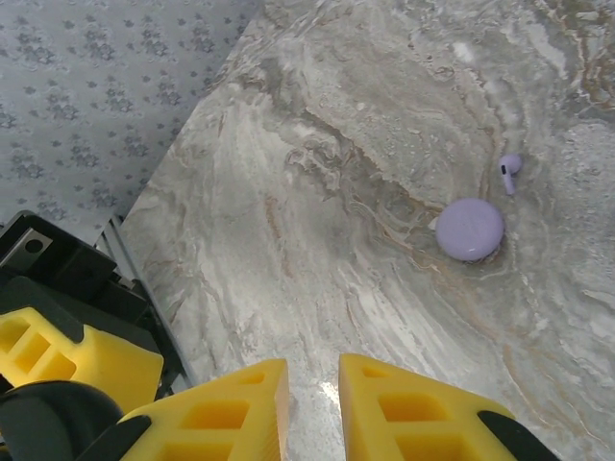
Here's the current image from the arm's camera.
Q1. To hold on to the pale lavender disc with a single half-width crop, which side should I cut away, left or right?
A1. left

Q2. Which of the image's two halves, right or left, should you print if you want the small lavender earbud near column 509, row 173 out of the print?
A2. left

